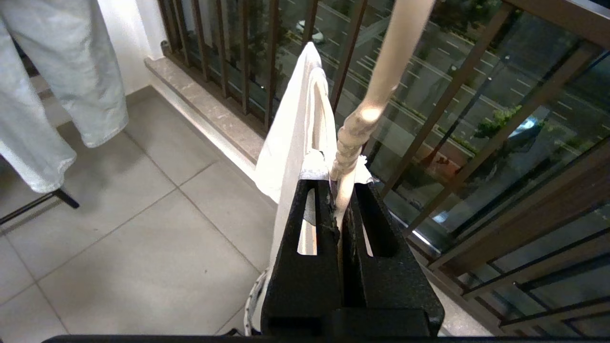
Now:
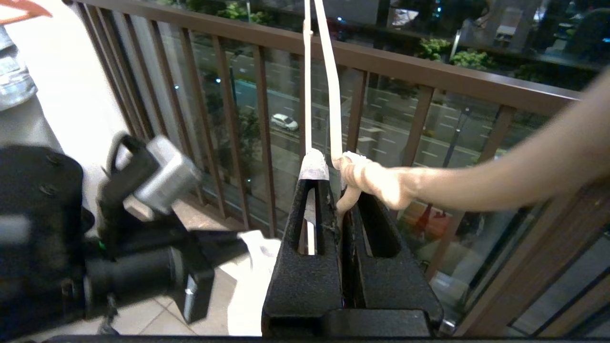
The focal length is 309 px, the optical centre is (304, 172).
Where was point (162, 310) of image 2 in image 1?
[173, 188]
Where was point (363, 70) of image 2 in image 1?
out of view
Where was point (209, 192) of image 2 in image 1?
[234, 86]
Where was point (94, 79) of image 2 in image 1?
out of view
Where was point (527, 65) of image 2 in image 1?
out of view
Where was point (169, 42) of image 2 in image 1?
out of view
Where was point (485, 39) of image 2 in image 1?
out of view
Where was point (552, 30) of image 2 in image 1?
out of view
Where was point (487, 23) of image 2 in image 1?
out of view
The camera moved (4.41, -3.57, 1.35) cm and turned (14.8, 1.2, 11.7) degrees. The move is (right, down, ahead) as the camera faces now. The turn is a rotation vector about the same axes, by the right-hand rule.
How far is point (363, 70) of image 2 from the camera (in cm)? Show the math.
Match in image 1: out of view, so can't triangulate
Estimated depth ≈ 56.7 cm
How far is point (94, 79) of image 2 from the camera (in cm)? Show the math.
Match in image 1: out of view, so can't triangulate
Estimated depth ≈ 121.8 cm
